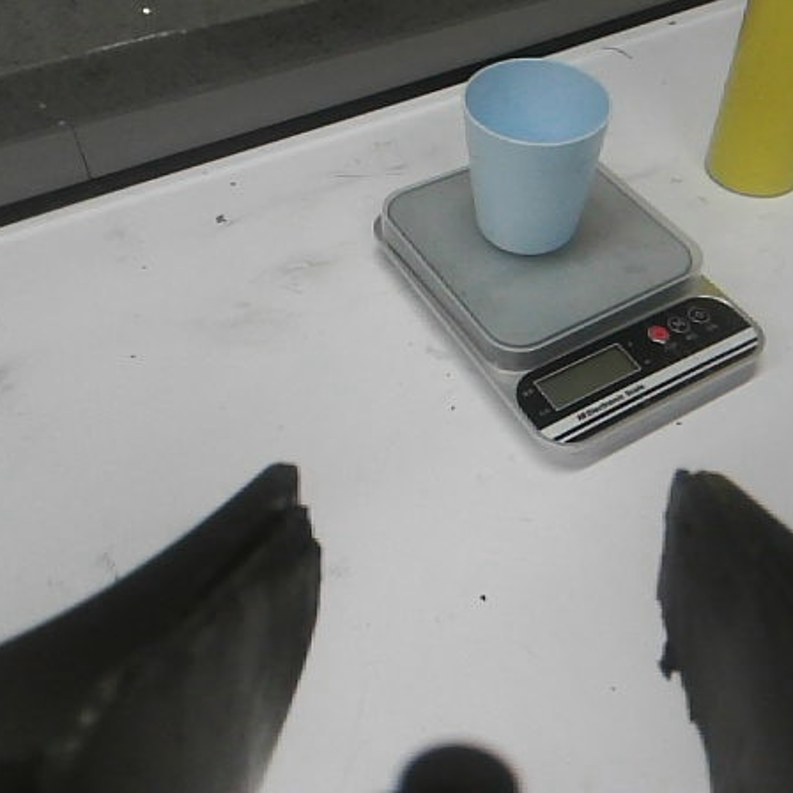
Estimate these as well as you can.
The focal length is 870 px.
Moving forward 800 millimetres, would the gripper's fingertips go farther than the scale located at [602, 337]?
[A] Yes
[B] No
A
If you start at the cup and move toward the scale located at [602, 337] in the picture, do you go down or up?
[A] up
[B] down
B
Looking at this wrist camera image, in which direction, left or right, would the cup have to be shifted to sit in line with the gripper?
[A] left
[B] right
A
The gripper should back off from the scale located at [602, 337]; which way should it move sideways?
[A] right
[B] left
B
